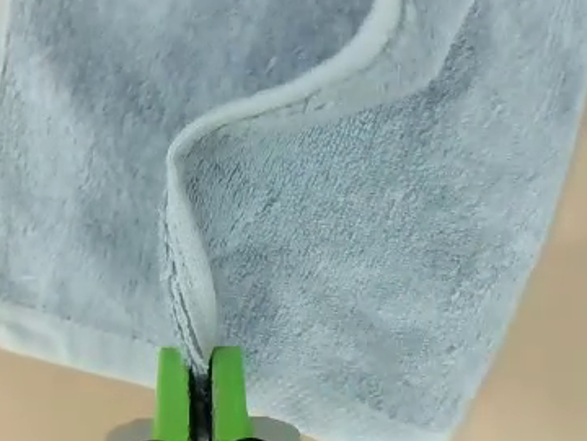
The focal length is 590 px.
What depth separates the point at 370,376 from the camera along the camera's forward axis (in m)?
0.206

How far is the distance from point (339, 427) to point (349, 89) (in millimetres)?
120

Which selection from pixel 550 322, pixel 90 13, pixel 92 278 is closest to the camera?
pixel 90 13

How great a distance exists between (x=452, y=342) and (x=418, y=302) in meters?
0.022

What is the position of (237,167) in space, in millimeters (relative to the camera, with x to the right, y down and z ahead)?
(-17, -16, 181)

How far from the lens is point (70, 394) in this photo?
7.83 inches

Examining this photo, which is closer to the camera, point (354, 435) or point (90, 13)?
point (90, 13)

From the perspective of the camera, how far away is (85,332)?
0.193m

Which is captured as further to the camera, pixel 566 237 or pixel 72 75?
pixel 566 237

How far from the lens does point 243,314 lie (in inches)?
7.56

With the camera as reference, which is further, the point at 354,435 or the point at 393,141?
the point at 354,435

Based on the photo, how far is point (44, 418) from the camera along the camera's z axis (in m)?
0.201

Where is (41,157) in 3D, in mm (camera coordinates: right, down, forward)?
(-80, -20, 176)

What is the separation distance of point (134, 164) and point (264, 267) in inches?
2.09

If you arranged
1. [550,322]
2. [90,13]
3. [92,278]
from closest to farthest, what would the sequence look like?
[90,13] → [92,278] → [550,322]

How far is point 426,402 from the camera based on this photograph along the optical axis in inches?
8.36

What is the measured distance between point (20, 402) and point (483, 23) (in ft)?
0.694

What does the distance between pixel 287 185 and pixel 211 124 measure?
0.100 ft

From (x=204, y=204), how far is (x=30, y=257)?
2.47 inches

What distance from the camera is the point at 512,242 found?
199 mm

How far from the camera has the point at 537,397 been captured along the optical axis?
0.717 feet

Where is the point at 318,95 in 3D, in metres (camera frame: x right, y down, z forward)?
(0.008, -0.038, 0.178)

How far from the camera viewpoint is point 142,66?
0.171 m
